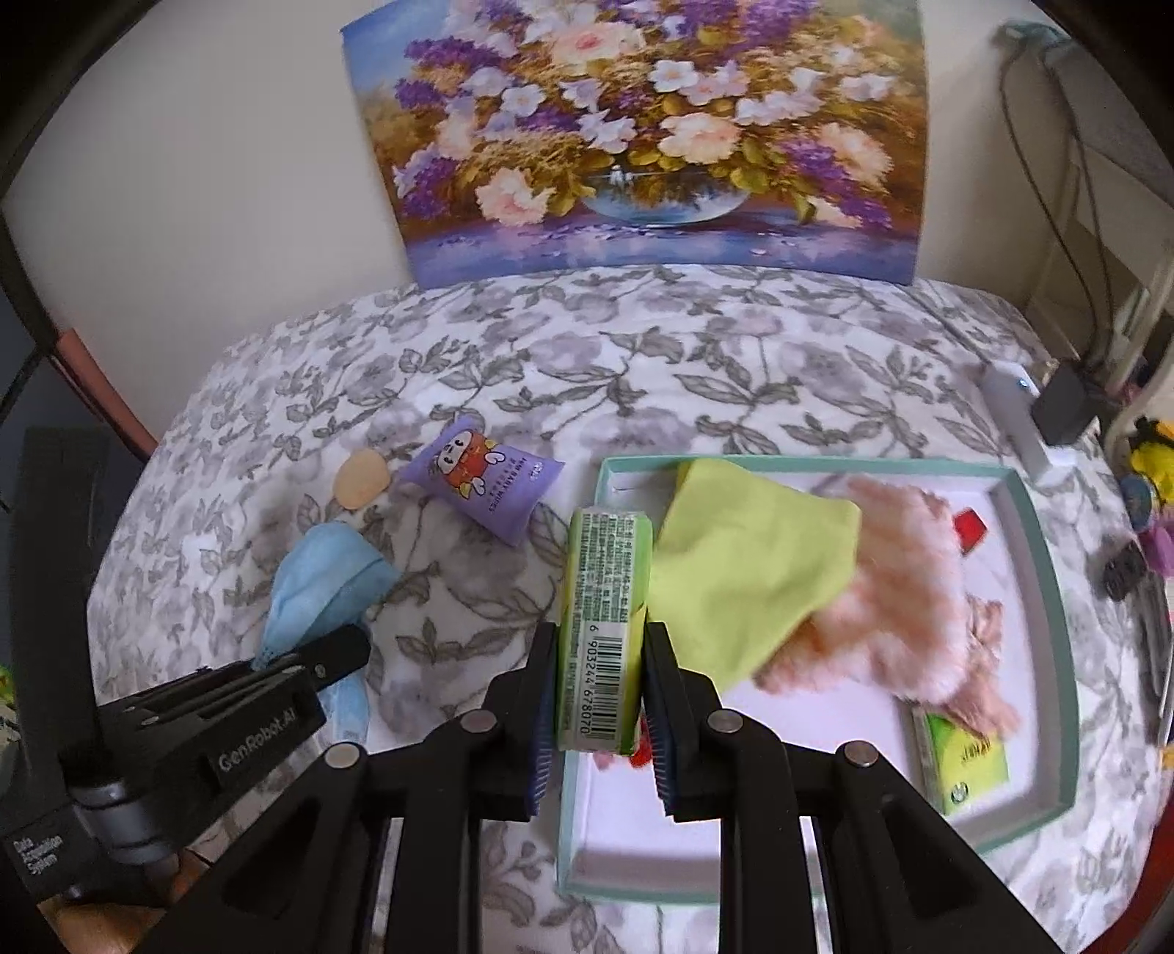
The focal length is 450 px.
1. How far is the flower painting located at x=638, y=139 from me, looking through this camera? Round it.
Approx. 32 centimetres.
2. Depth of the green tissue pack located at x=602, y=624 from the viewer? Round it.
Approx. 11 centimetres.
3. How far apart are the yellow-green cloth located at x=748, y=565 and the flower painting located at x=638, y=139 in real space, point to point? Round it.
Approx. 42 centimetres.
